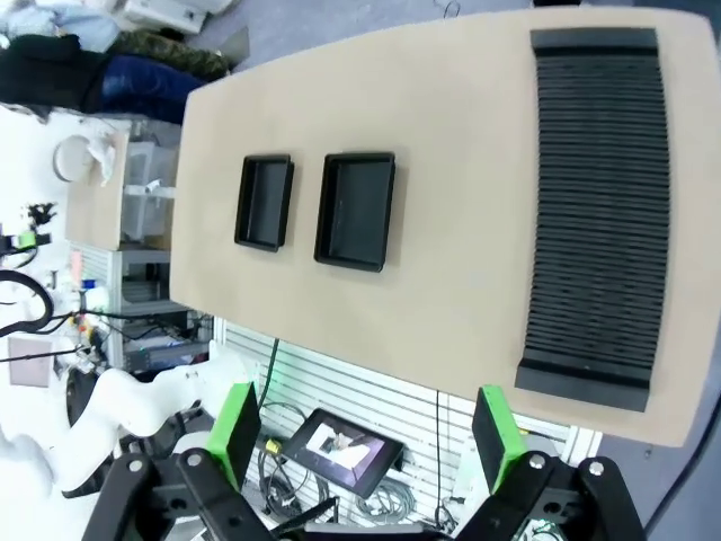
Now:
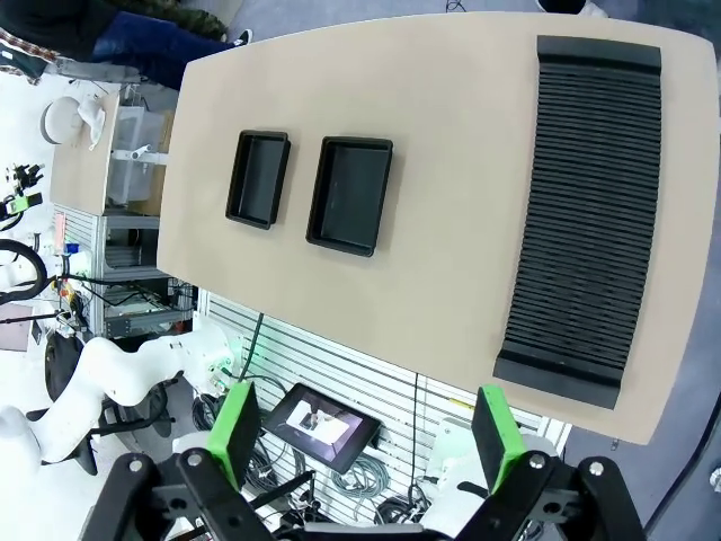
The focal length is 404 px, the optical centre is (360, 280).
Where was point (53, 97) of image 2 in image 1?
[63, 136]
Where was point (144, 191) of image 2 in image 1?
[159, 225]
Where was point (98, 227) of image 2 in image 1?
[113, 262]
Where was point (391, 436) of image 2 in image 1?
[415, 458]
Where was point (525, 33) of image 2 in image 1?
[520, 30]
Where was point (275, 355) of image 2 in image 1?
[294, 381]
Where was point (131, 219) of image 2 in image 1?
[147, 253]
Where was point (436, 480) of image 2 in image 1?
[463, 500]
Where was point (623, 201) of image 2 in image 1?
[635, 190]
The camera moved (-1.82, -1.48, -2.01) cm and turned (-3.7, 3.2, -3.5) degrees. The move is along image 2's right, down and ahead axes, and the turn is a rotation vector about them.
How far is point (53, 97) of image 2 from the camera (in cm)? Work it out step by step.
Match in image 1: (63, 136)
Lens distortion: too large to triangulate
Depth by eye ≈ 235.6 cm
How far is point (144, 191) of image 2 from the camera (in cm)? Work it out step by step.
Match in image 1: (159, 225)
Lens distortion: too large to triangulate
Depth by eye ≈ 198.4 cm
